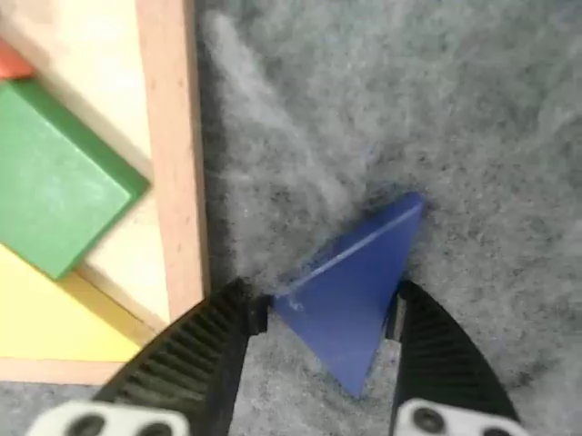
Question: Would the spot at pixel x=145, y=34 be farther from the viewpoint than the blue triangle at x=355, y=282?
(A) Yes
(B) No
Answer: (B)

